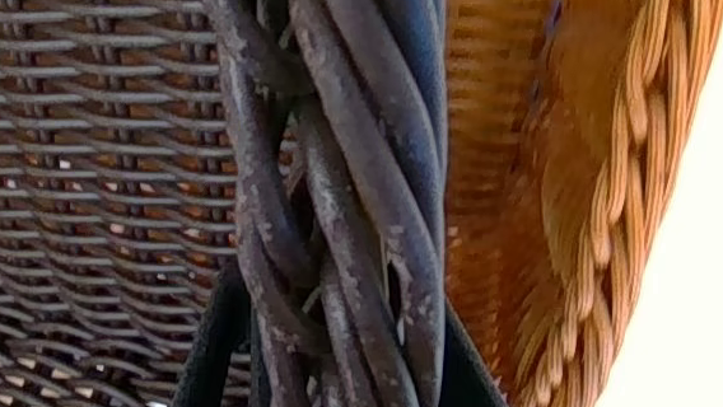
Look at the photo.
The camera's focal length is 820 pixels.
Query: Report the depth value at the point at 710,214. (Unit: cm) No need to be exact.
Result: ~29 centimeters
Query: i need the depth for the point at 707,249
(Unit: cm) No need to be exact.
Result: ~30 centimeters
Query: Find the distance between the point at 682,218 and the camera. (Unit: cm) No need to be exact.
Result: ~30 centimeters
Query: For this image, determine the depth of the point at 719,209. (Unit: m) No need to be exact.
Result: ~0.29 meters
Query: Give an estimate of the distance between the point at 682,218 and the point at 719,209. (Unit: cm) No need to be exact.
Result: ~1 centimeter
